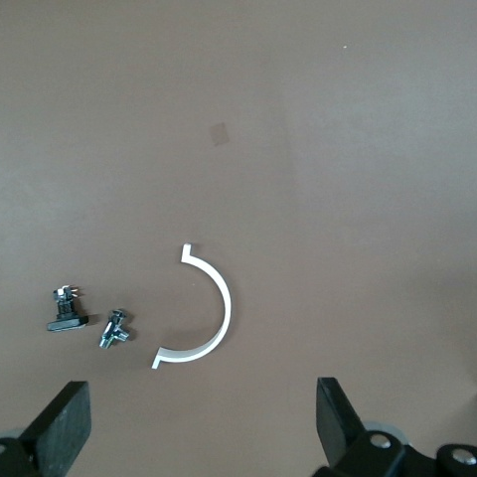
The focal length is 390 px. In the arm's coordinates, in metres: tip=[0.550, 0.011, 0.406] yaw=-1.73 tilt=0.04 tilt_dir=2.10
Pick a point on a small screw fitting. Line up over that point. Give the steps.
Small screw fitting: pixel (112, 332)
Where the gripper would land: (230, 253)
Error right in the picture ≈ -0.179 m
Error up in the picture ≈ -0.114 m
Picture right, in the arm's axes = (cos(yaw), sin(yaw)) = (cos(-1.73), sin(-1.73)) = (-0.159, -0.987)
Picture up, in the arm's axes = (-sin(yaw), cos(yaw)) = (0.987, -0.159)
Move = error right × picture right + error up × picture up = -0.179 × (-0.159, -0.987) + (-0.114) × (0.987, -0.159) = (-0.084, 0.195) m
Target = tip + move = (0.550, 0.011) + (-0.084, 0.195) = (0.466, 0.206) m
Distance to move = √((-0.084)² + 0.195²) = 0.212 m
Lined up to begin with (within 0.02 m)? 0.212 ≥ 0.02, so no
